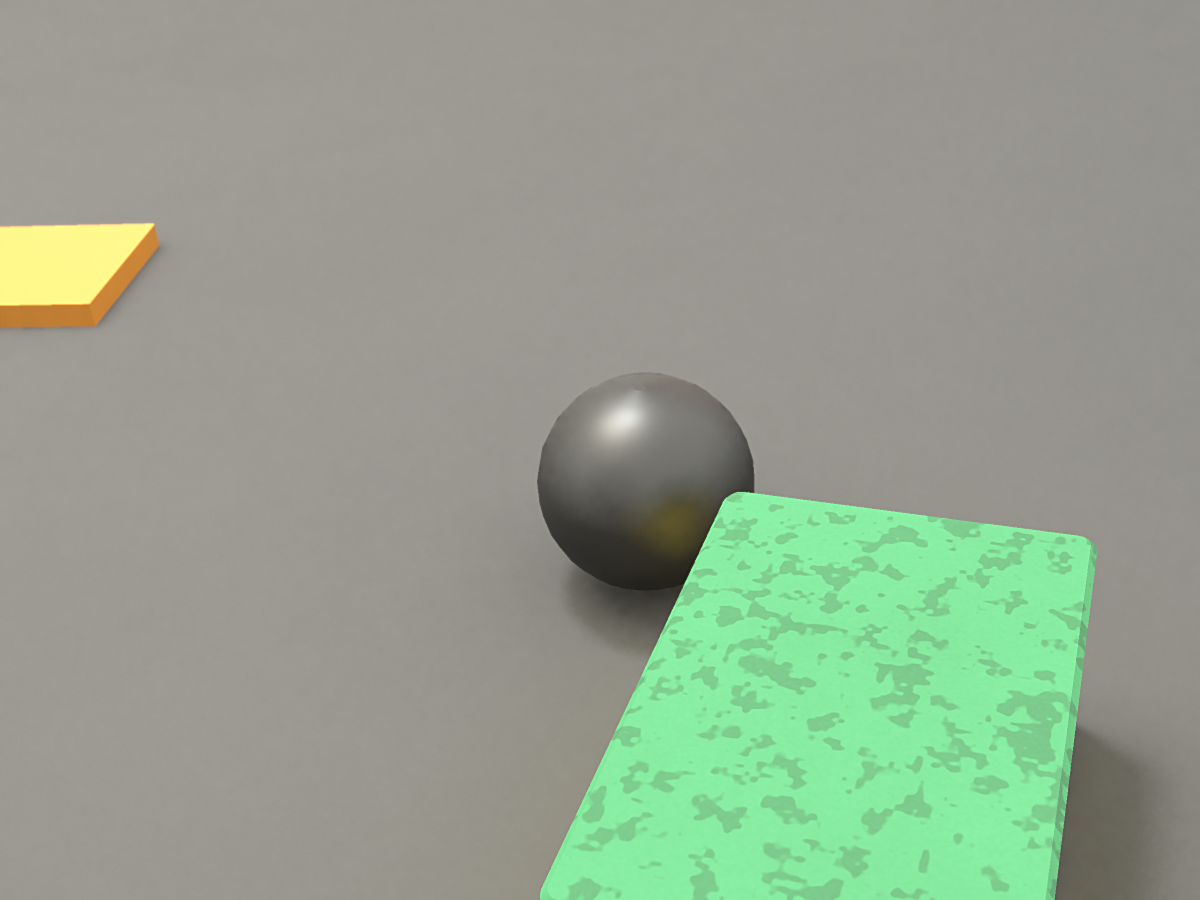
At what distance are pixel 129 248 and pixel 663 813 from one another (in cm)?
28.6

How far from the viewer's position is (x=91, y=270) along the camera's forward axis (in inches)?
16.16

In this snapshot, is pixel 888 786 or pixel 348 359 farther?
pixel 348 359

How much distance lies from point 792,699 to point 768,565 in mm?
30

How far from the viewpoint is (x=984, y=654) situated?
0.693ft

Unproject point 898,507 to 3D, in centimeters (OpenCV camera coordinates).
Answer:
(5.9, 1.1, 30.5)

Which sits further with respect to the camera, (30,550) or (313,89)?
(313,89)

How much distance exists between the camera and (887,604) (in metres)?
0.222

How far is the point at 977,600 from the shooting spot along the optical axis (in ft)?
0.725

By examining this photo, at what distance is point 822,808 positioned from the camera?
0.189 metres

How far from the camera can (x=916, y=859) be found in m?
0.182

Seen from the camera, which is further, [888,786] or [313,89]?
[313,89]

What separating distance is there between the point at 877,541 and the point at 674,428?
4.7 centimetres

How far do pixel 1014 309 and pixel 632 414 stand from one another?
14.2 cm

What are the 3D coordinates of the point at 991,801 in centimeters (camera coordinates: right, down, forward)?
(4.8, 4.3, 18.8)

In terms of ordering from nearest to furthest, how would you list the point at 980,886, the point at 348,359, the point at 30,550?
the point at 980,886 → the point at 30,550 → the point at 348,359

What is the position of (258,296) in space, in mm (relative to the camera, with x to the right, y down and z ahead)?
(-90, -40, 405)

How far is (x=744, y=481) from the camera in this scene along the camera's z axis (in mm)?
273

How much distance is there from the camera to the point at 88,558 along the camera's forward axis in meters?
0.310

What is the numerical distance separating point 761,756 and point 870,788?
15 mm

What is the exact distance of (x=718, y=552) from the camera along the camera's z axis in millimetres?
235

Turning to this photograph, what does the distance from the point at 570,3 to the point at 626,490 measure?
388mm

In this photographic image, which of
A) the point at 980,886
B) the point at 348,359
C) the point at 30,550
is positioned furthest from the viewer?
the point at 348,359
